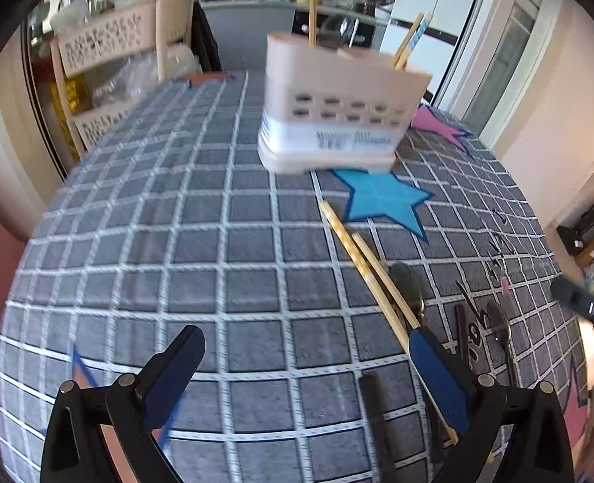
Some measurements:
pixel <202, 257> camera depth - 0.18 metres
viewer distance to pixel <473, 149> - 0.40 metres
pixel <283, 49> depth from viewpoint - 0.14 metres
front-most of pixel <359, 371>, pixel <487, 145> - Pixel <359, 371>
